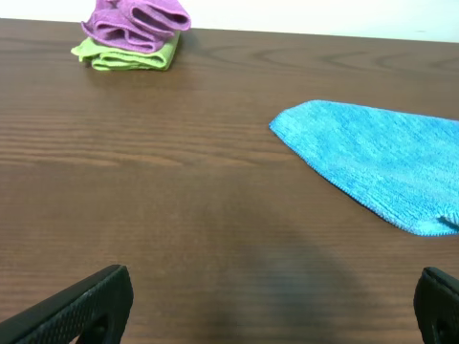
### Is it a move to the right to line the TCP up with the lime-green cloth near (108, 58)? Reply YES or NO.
NO

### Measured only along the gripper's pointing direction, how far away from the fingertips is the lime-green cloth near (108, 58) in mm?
370 millimeters

